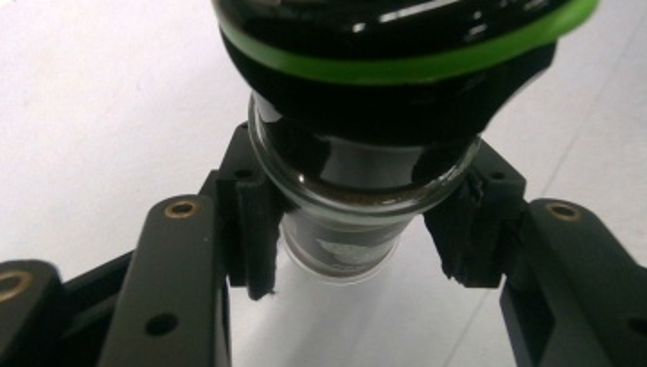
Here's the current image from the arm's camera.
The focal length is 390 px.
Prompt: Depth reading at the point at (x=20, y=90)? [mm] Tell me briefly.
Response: The point at (x=20, y=90) sits about 193 mm away.

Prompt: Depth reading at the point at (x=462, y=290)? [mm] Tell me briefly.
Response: The point at (x=462, y=290) sits about 163 mm away.

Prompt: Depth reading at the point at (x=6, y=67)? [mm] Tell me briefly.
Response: The point at (x=6, y=67) sits about 199 mm away.

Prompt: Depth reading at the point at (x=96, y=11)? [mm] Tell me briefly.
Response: The point at (x=96, y=11) sits about 217 mm away.

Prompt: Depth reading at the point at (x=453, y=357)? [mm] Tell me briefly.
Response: The point at (x=453, y=357) sits about 152 mm away.

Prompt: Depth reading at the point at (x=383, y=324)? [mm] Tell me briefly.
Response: The point at (x=383, y=324) sits about 156 mm away.

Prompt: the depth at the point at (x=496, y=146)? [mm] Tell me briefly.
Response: I'd estimate 193 mm.

